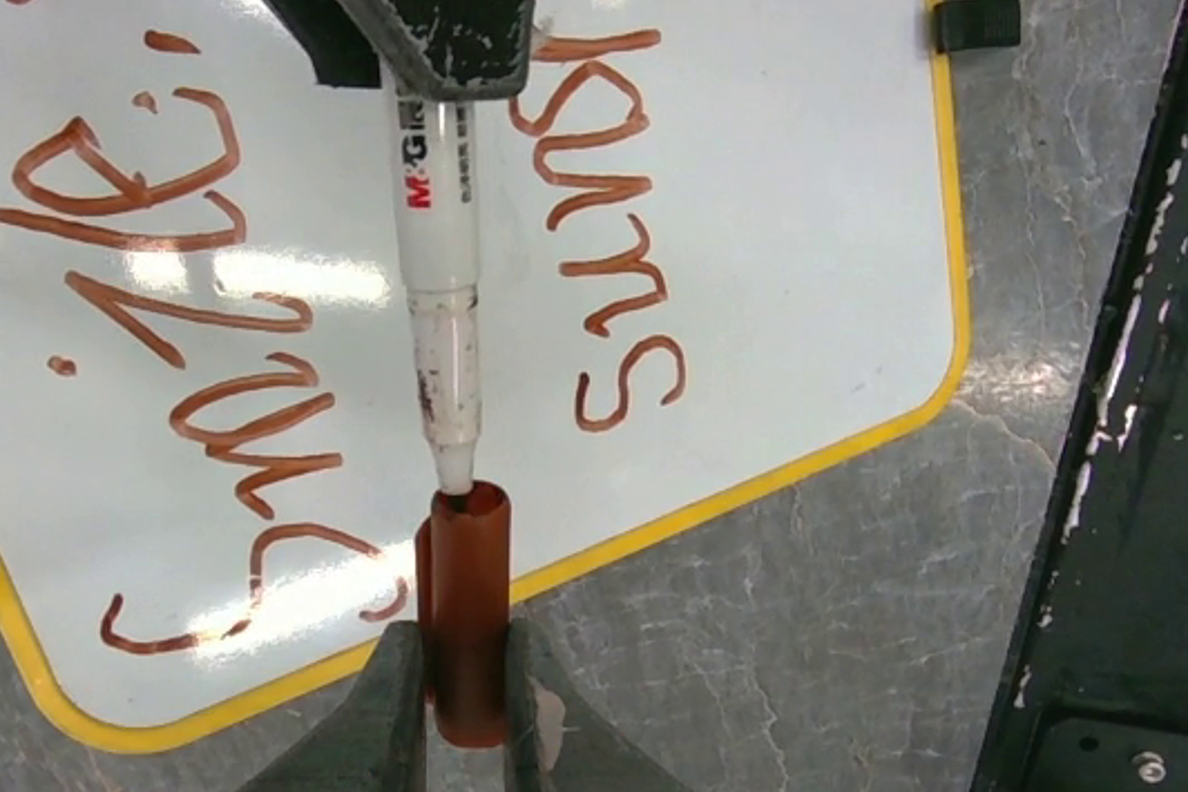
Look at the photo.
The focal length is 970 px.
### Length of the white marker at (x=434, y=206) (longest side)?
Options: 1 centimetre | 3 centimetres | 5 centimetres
5 centimetres

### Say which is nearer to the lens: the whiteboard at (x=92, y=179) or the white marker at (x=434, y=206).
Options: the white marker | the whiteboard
the white marker

